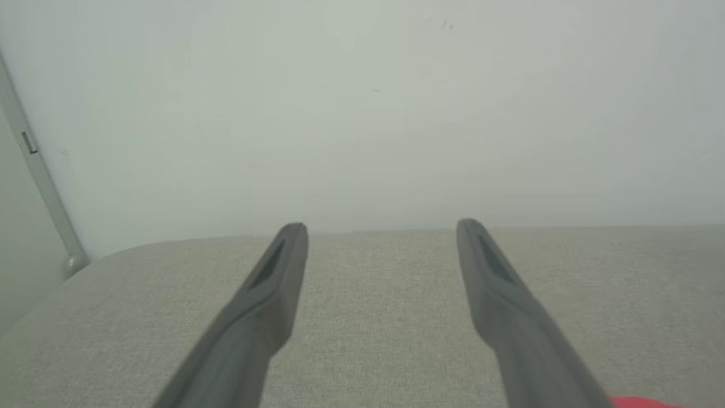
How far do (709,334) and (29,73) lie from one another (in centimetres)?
92.7

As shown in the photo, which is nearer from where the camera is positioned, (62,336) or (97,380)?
(97,380)

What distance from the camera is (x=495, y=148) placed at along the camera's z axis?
2.040ft

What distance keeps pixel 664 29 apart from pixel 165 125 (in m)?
0.795

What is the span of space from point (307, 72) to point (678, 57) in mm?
583

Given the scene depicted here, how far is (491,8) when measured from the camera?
0.536m

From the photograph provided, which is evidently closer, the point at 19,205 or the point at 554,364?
the point at 554,364

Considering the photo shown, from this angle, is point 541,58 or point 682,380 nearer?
point 682,380

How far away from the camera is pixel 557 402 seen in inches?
2.19

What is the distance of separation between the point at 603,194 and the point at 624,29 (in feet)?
0.906

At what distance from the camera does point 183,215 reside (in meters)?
0.716

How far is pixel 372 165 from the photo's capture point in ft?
2.129

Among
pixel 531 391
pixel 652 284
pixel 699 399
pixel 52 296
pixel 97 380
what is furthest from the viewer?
pixel 52 296

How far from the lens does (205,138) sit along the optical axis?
64.8cm

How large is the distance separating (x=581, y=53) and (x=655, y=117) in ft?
0.587

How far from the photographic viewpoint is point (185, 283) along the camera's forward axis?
0.431 m

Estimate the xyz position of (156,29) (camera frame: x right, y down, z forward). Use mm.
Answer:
(-298, -256, 578)

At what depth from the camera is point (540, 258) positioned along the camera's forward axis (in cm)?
42.2

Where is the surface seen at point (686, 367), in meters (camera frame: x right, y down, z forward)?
(0.254, 0.129, 0.269)

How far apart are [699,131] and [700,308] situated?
0.433m

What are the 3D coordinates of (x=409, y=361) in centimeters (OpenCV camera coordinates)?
(3.7, 12.5, 30.1)

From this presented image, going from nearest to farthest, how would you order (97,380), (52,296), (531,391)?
(531,391)
(97,380)
(52,296)

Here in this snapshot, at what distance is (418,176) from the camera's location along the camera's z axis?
25.67 inches
